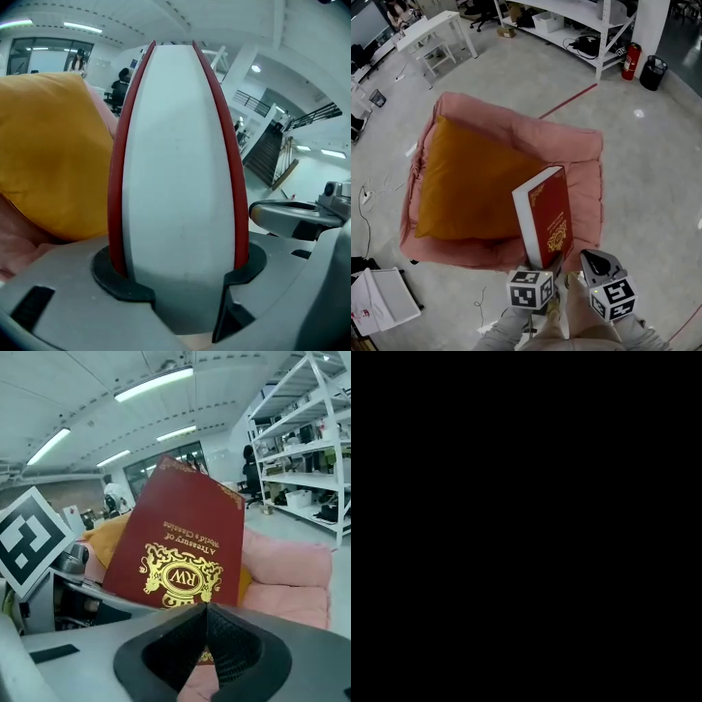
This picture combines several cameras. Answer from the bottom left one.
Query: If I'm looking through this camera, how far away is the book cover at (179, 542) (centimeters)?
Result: ~16.7 centimetres
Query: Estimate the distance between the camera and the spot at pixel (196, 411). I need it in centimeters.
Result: ~345.0 centimetres
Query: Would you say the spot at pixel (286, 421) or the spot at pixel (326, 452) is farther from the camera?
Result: the spot at pixel (326, 452)
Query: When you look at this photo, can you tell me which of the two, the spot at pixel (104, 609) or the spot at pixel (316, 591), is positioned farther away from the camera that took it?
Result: the spot at pixel (316, 591)
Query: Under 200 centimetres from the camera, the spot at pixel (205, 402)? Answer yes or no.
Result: no
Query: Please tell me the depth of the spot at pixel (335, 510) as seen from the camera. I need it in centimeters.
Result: ~93.0 centimetres
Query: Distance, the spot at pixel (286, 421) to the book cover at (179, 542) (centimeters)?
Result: ~221.4 centimetres
